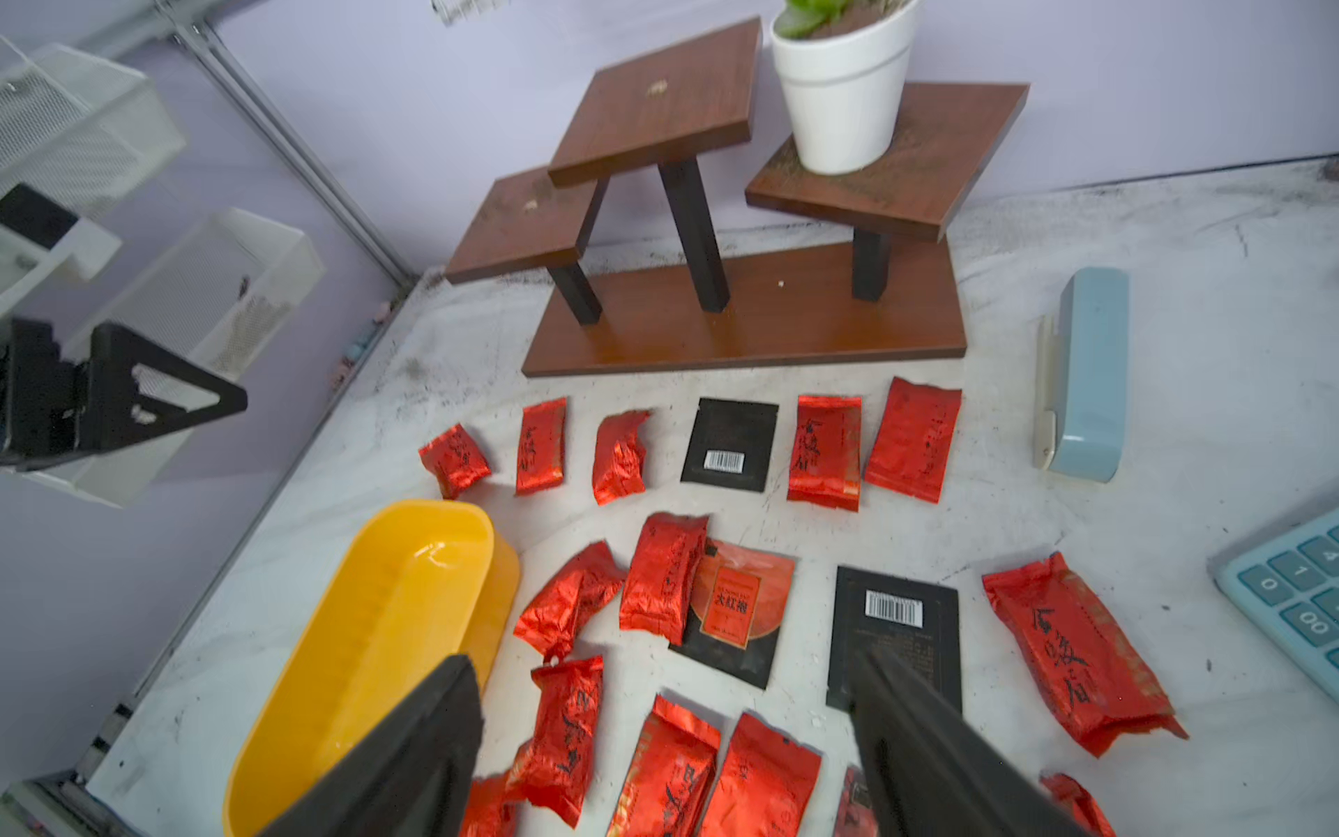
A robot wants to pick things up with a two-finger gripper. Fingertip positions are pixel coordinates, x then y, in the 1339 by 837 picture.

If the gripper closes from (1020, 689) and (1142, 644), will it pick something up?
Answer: Yes

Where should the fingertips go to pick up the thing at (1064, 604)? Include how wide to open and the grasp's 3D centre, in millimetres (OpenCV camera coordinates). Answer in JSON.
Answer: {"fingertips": [[1004, 666], [1137, 630]], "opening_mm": 78, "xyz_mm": [251, 137, 287]}

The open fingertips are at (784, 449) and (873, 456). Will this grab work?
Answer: Yes

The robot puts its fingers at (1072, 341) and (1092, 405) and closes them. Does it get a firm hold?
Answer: No

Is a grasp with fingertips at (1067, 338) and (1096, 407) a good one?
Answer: No

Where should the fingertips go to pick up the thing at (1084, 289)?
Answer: [[1036, 367], [1131, 377]]

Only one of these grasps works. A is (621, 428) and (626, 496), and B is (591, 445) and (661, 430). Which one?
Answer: B

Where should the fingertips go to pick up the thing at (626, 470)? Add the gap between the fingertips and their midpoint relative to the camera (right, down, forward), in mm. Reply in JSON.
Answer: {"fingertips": [[590, 460], [659, 453]], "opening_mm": 74, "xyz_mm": [-37, 44, 467]}

